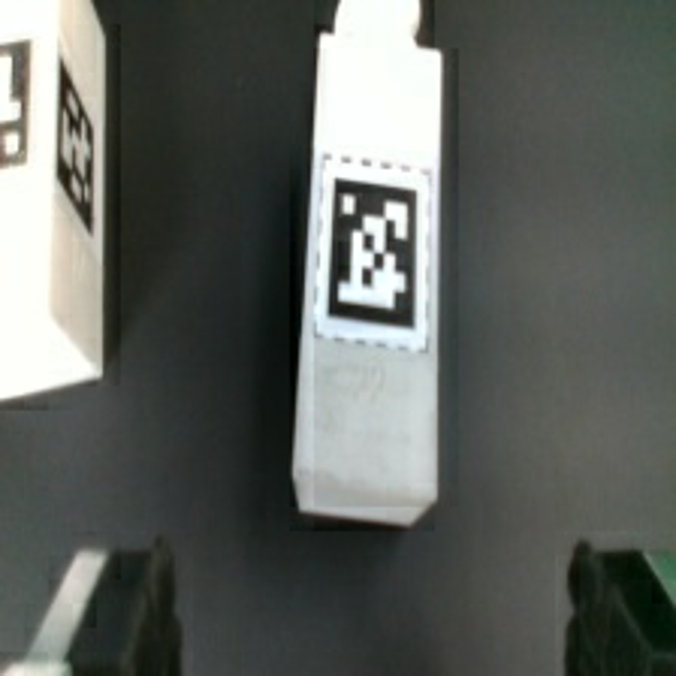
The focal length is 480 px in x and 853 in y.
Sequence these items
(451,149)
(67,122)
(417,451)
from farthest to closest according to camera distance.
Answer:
(451,149)
(67,122)
(417,451)

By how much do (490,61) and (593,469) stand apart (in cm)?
7.6

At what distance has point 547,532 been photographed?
128 millimetres

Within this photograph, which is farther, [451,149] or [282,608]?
[451,149]

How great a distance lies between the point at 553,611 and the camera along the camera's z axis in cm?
12.4

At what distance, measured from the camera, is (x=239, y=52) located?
149 millimetres

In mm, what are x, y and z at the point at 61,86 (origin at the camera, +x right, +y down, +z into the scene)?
(-68, -34, 116)

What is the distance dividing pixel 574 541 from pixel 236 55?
0.126 m

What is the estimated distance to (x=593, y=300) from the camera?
14.0 cm

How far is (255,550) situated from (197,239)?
0.053m

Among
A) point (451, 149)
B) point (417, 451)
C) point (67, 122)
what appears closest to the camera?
point (417, 451)

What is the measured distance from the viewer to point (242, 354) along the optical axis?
13.2 centimetres

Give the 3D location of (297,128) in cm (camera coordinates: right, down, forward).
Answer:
(-1.4, -3.5, 14.5)

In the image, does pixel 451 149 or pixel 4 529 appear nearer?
pixel 4 529

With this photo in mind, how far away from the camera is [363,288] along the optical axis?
0.105 meters

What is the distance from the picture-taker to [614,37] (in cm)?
15.6

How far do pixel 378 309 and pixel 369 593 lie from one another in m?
0.045

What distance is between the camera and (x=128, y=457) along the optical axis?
12.6 cm

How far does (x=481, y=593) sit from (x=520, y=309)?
0.154 ft

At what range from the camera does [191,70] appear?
0.147m

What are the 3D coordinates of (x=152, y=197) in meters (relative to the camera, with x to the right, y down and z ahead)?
(-0.055, -0.022, 0.139)

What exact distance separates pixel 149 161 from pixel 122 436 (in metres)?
0.046

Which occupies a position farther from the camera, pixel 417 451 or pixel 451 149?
pixel 451 149
